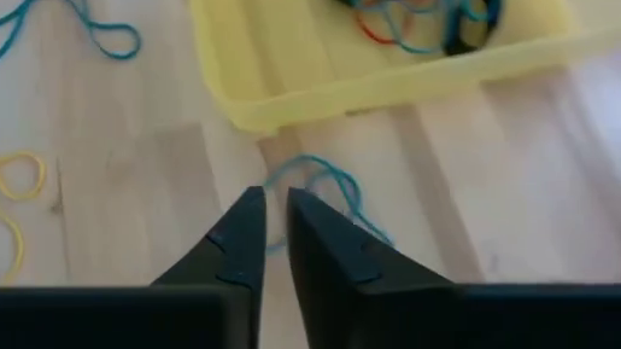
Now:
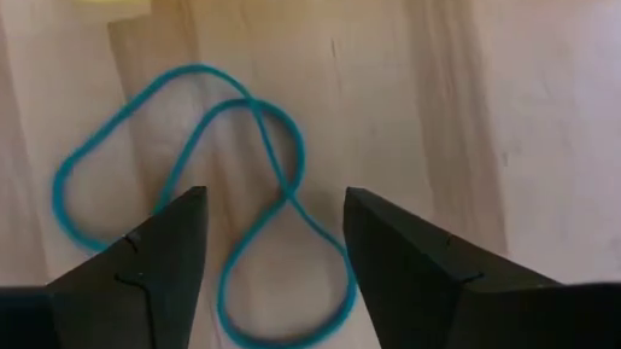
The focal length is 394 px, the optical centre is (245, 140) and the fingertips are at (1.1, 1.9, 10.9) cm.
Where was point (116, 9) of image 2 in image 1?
[260, 134]
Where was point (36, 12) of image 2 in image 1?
[222, 138]
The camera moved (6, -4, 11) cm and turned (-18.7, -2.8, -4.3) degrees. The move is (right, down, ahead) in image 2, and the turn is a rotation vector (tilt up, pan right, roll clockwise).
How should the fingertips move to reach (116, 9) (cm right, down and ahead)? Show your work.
Match in image 1: (260, 134)
Lens distortion: small
Corrected for the turn = (260, 134) rotated by (18.7, 2.8, 4.3) degrees = (287, 2)
Disparity in x = 287 - 116 = 171 px
Pixels from centre = 287 - 245 = 42 px
Depth = (focal length · move right - pixels from centre · move ahead) / disparity = (394 · 6 - 42 · 11) / 171 = (2364 - 462) / 171 = 1902 / 171 = 11.1 cm
Right of the camera = (x - centre x) · depth / focal length = (116 - 245) · 11.1 / 394 = -3.6 cm
Down from the camera = (y - centre y) · depth / focal length = (9 - 140) · 11.1 / 394 = -3.7 cm
From the fingertips = (right, down, depth) - fingertips = (-3.6, -3.7, 11.1) - (1.1, 1.9, 10.9) = (-4.7, -5.6, 0.2) cm
Between the fingers? no
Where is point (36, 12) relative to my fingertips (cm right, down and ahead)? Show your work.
Match in image 1: (222, 138)
Lens distortion: small
Corrected for the turn = (222, 138) rotated by (18.7, 2.8, 4.3) degrees = (246, 3)
Disparity in x = 246 - 36 = 210 px
Pixels from centre = 246 - 245 = 1 px
Depth = (focal length · move right - pixels from centre · move ahead) / disparity = (394 · 6 - 1 · 11) / 210 = (2364 - 11) / 210 = 2353 / 210 = 11.2 cm
Right of the camera = (x - centre x) · depth / focal length = (36 - 245) · 11.2 / 394 = -5.9 cm
Down from the camera = (y - centre y) · depth / focal length = (12 - 140) · 11.2 / 394 = -3.6 cm
From the fingertips = (right, down, depth) - fingertips = (-5.9, -3.6, 11.2) - (1.1, 1.9, 10.9) = (-7.0, -5.5, 0.3) cm
Between the fingers? no
